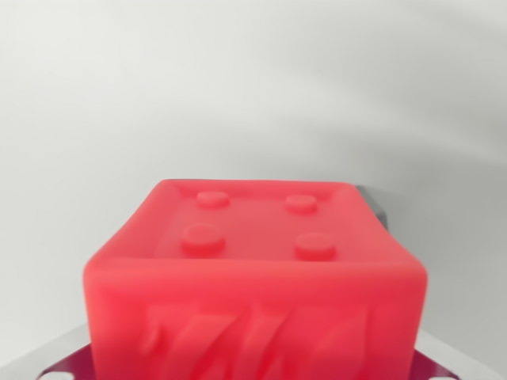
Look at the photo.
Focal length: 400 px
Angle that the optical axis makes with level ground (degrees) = 74
